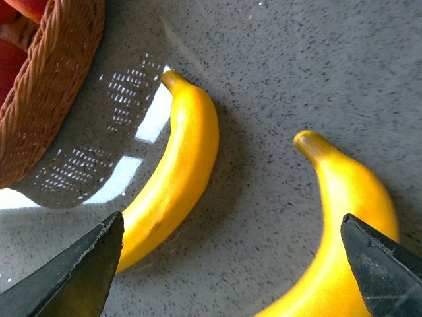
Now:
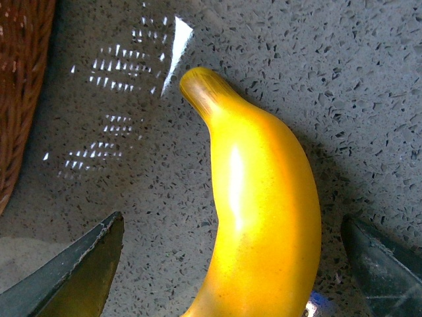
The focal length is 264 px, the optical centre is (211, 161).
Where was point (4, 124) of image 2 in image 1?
[61, 97]
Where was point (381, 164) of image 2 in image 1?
[249, 113]
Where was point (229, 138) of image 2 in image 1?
[178, 94]
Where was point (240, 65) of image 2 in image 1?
[191, 71]
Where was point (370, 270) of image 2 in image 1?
on the gripper
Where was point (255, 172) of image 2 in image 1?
[186, 104]
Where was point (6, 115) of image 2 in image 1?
[64, 92]
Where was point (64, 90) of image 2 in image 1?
[97, 85]
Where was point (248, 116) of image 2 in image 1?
[188, 86]
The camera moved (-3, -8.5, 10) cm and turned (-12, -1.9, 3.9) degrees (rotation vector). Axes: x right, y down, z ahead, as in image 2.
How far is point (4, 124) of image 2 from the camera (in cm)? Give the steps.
In image 1: (61, 97)
Lens distortion: small
With the camera's turn undone = (61, 97) rotated by (12, 1.9, -3.9) degrees = (56, 47)
Disparity in y = 47 - 124 = -77 px
Pixels from centre = 47 - 161 = -114 px
Depth = (focal length * move down - pixels from centre * move ahead) / disparity = (264 * (-8.5) - (-114) * 10) / (-77) = (-2244 - (-1140)) / (-77) = -1104 / (-77) = 14.3 cm
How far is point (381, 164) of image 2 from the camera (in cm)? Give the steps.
In image 1: (249, 113)
Lens distortion: small
With the camera's turn undone = (249, 113) rotated by (12, 1.9, -3.9) degrees = (255, 49)
Disparity in x = 255 - 381 = -126 px
Pixels from centre = 255 - 211 = 44 px
Depth = (focal length * move right - pixels from centre * move ahead) / disparity = (264 * (-3) - 44 * 10) / (-126) = (-792 - 440) / (-126) = -1232 / (-126) = 9.8 cm
